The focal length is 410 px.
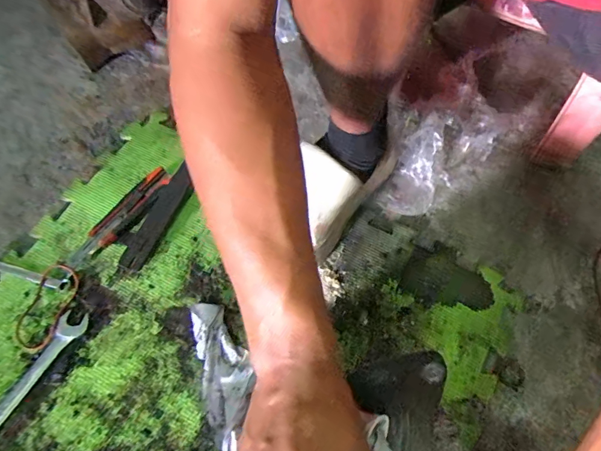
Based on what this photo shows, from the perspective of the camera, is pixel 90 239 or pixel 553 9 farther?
pixel 90 239

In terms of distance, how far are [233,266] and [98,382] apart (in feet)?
0.970

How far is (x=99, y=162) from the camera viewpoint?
59.6 centimetres

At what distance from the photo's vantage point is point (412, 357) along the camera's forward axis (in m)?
0.475

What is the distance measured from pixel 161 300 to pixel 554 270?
50.1 centimetres

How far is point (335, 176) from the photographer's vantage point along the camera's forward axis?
0.472 metres

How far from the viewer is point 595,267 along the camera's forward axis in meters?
0.527

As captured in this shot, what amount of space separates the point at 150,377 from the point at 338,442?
304 mm

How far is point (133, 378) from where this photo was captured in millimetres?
474

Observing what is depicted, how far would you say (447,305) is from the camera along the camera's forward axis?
49.7 cm

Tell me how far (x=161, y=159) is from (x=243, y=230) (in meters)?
0.369

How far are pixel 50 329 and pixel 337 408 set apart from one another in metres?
0.391

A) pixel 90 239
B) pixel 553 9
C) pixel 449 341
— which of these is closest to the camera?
pixel 553 9

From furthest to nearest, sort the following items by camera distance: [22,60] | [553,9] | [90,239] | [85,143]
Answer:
[22,60] → [85,143] → [90,239] → [553,9]

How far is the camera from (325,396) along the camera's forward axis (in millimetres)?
260

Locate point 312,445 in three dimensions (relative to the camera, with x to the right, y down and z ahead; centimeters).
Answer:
(0.7, 12.4, 23.4)

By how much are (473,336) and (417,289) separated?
0.277ft

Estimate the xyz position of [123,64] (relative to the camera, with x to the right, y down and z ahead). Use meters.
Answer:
(-0.289, -0.265, 0.697)

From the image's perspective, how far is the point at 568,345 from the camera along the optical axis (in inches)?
19.38

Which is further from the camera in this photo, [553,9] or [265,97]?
[553,9]

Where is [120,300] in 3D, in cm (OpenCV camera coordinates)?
(-21.5, 9.0, 51.0)

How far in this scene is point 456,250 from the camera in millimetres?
536

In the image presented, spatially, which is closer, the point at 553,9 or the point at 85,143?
the point at 553,9
